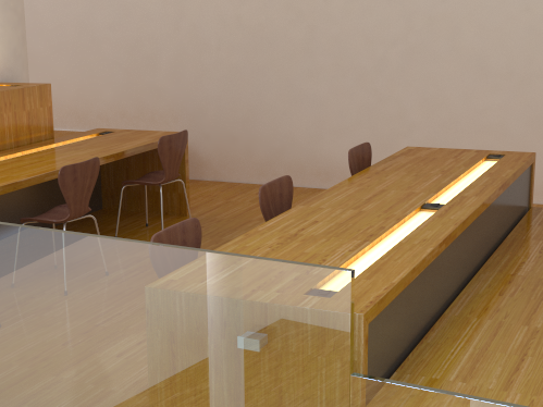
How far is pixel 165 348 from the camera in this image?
3160 millimetres

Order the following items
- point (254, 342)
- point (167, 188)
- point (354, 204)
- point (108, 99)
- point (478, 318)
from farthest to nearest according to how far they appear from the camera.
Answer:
point (108, 99) → point (167, 188) → point (354, 204) → point (478, 318) → point (254, 342)

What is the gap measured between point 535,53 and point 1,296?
15.7ft

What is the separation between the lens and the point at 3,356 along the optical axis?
353cm

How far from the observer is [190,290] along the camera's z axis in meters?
3.06

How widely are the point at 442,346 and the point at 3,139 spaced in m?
3.66

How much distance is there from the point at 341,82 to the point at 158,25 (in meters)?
1.69

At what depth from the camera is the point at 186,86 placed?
8198 millimetres

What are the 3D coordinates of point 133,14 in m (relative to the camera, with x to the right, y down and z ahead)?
(-1.19, -1.62, 8.26)

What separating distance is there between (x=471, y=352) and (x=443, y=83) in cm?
415

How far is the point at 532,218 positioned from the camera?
217 inches

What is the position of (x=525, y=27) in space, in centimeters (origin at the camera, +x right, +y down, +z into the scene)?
(178, -124, 704)

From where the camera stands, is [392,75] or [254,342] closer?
[254,342]

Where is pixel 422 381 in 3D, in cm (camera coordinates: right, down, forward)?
(50, 59, 322)

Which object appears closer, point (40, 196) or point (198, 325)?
point (198, 325)

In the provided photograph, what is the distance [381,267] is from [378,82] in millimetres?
4287

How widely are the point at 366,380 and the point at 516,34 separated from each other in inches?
189

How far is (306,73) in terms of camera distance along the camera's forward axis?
7.75 meters

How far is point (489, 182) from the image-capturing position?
4.92m

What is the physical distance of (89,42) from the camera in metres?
8.49

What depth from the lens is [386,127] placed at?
758 centimetres

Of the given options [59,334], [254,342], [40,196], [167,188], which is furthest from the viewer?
[167,188]

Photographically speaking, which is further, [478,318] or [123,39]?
[123,39]
